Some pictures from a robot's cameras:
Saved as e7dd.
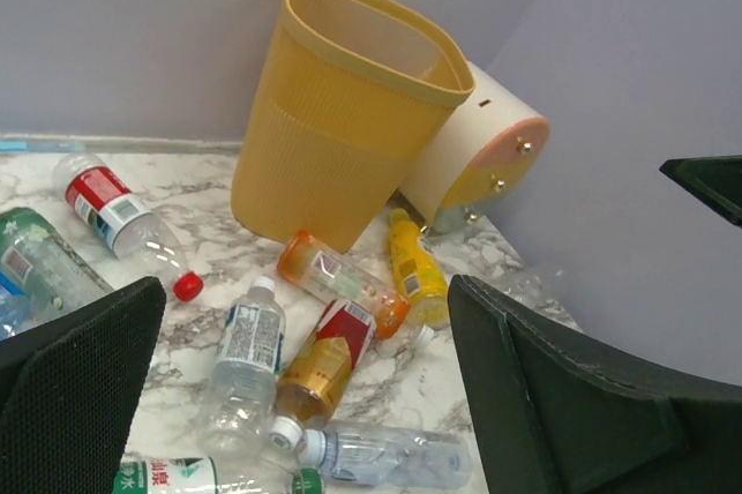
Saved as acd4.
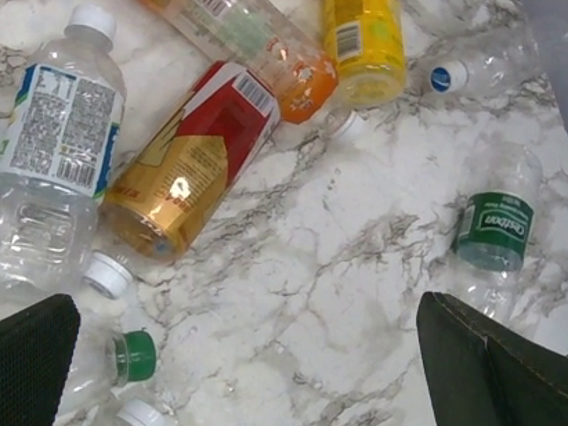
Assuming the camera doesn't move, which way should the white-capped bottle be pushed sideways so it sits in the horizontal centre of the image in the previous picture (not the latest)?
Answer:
Right
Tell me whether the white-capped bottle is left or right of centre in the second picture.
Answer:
Left
